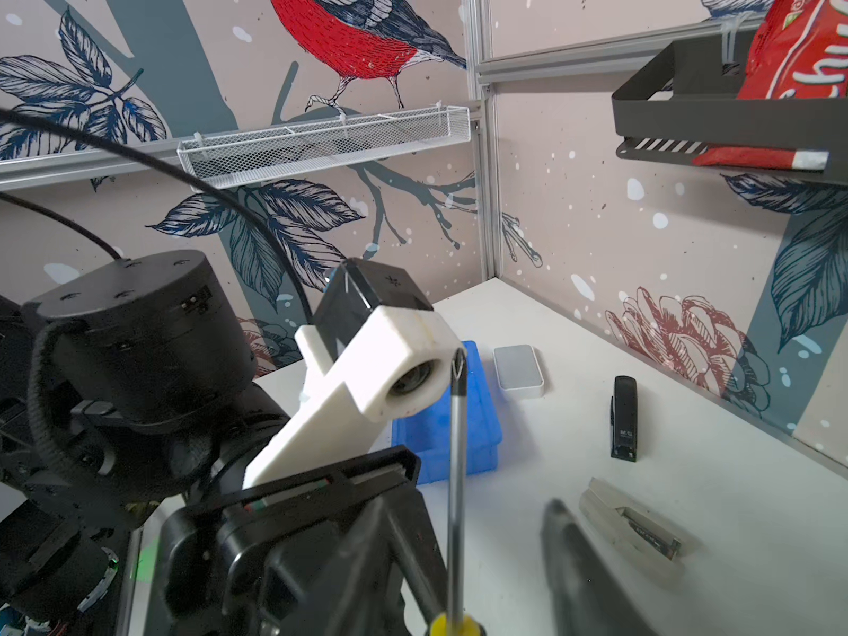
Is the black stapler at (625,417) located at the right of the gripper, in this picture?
yes
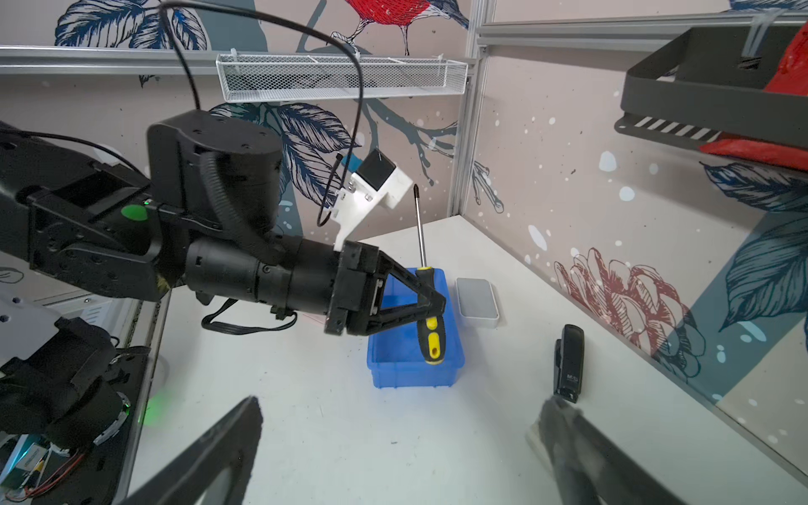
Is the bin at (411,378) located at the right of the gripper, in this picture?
yes
